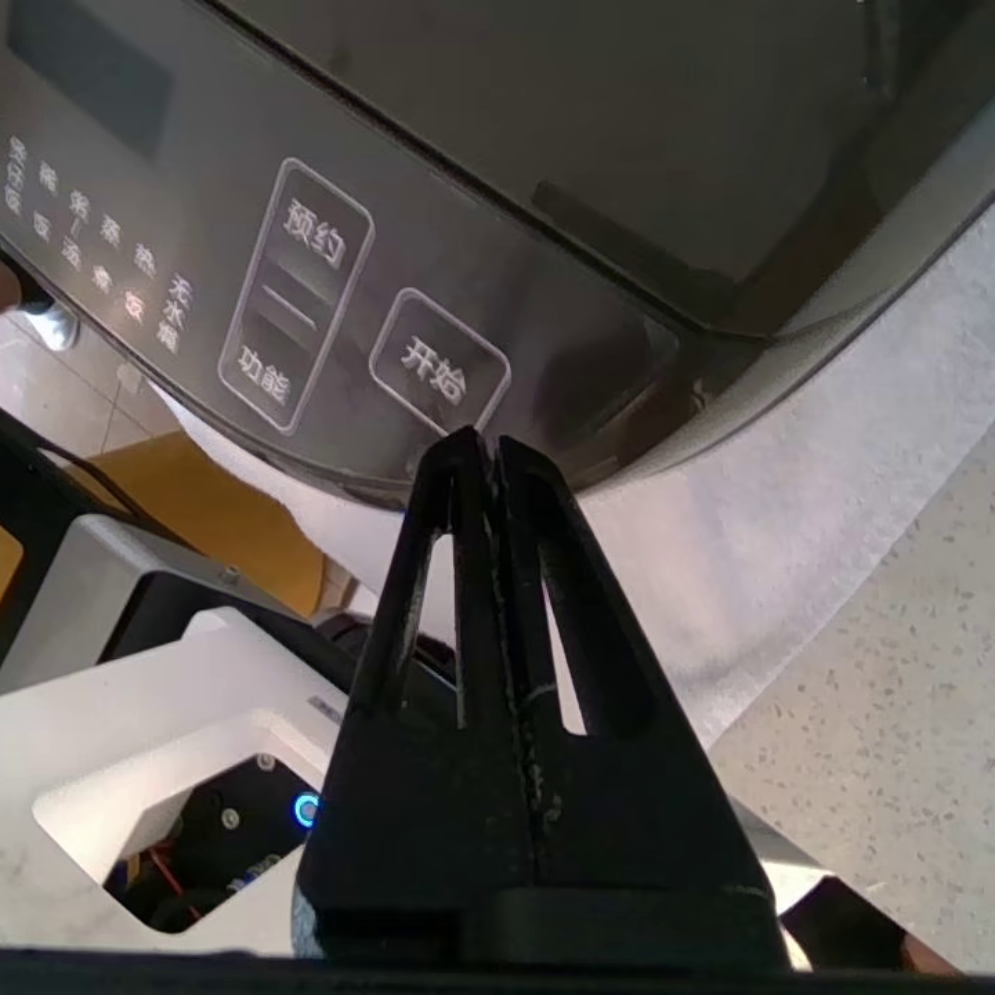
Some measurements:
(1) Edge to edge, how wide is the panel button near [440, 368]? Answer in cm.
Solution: 2.3 centimetres
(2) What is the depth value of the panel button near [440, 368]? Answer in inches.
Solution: 5.8 inches
